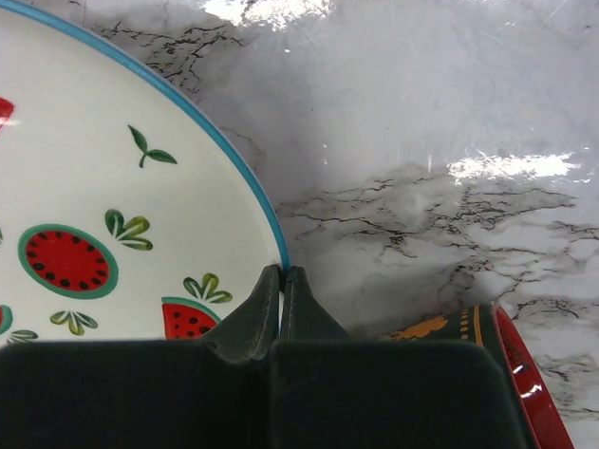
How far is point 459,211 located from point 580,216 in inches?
1.70

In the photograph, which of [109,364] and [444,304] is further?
[444,304]

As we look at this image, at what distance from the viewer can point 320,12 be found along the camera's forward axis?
0.13m

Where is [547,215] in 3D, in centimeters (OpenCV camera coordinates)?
(9.6, -0.4, 14.3)

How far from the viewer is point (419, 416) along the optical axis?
0.03 metres

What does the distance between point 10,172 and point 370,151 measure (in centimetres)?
13.7

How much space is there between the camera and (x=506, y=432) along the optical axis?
0.03m

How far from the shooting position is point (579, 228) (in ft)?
0.47

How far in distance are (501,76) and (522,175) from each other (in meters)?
0.04

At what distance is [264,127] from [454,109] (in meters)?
0.07

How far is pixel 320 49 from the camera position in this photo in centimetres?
13.7

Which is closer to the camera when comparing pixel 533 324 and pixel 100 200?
pixel 100 200

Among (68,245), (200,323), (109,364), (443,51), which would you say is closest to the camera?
(109,364)

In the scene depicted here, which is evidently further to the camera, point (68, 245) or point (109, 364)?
point (68, 245)

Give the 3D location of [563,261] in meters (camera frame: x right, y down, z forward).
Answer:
(0.107, 0.015, 0.149)

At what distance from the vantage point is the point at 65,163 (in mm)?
136

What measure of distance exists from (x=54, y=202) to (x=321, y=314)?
0.384 feet

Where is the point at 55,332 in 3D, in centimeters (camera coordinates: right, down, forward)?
(-12.3, 5.4, 18.5)

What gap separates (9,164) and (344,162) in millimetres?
127

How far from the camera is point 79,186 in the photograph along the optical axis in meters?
0.14

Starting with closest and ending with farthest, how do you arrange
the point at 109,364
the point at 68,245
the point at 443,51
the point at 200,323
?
1. the point at 109,364
2. the point at 443,51
3. the point at 68,245
4. the point at 200,323

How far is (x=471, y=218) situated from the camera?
151 millimetres

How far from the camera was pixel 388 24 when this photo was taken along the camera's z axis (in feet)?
0.42
